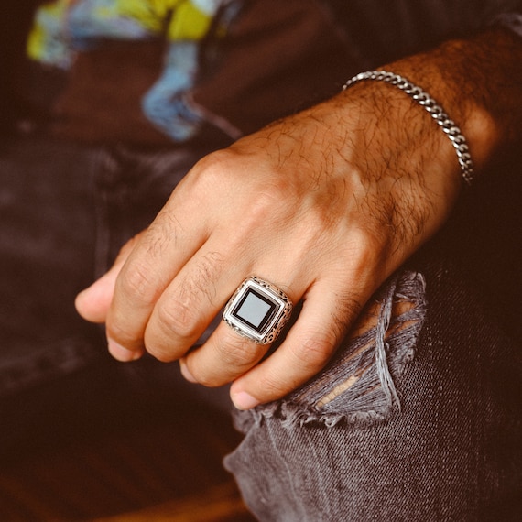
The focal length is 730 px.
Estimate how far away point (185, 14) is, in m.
0.373
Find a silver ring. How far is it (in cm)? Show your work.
Location: (258, 310)
Opposite edges: (226, 306), (289, 315)
Span in pixels = √((289 - 226)² + (315 - 306)²) = 64 px
True span ≈ 2.3 cm
Distance from the camera = focal length × true span / span in pixels = 730 × 2.3 / 64 = 26.2 cm
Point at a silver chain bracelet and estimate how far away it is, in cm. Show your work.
Location: (431, 110)
Opposite edges: (368, 70), (473, 163)
Span in pixels = √((473 - 368)² + (163 - 70)²) = 140 px
True span ≈ 5.8 cm
Distance from the camera = focal length × true span / span in pixels = 730 × 5.8 / 140 = 30.2 cm
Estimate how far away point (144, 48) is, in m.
0.395
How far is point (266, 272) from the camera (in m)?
0.269
